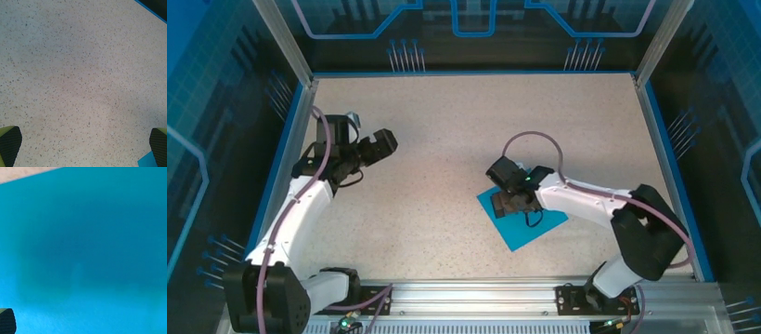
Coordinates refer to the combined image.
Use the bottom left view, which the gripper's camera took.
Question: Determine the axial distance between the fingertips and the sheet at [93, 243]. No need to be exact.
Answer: Roughly 0.05 m.

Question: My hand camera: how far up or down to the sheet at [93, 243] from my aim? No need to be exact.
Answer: 0.02 m up.

